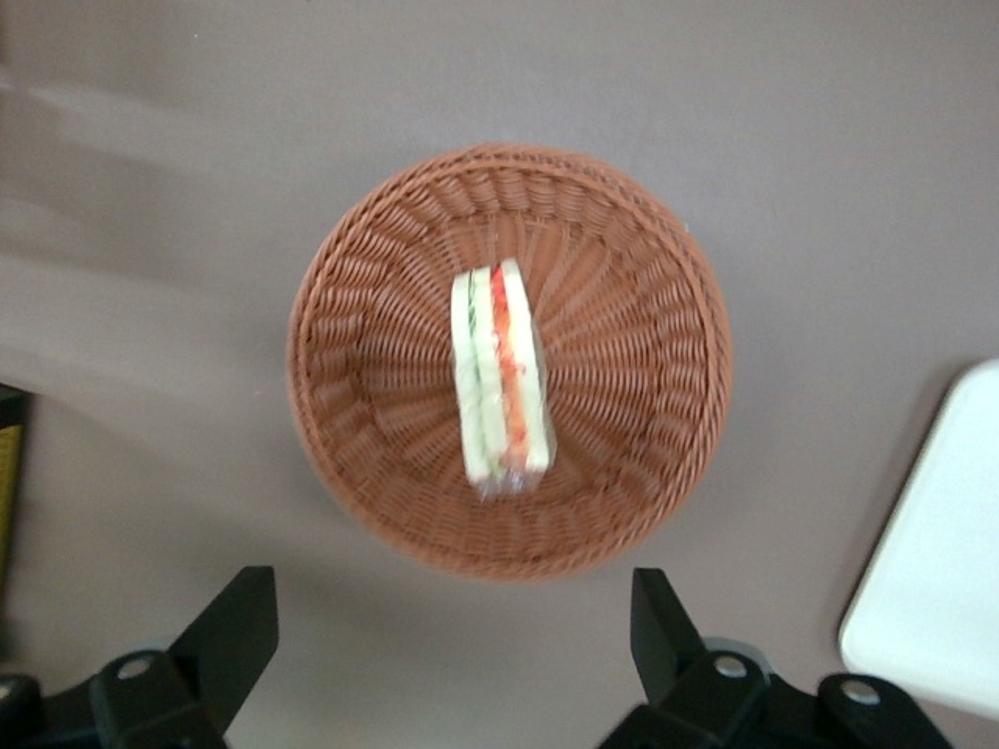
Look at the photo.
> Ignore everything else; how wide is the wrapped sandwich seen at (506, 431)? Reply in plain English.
About 5.3 cm across.
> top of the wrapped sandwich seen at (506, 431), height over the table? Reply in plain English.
It reaches 13.1 cm.
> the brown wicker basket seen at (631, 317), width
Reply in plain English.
I'd say 28.8 cm.
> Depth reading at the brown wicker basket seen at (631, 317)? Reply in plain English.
About 42.7 cm.
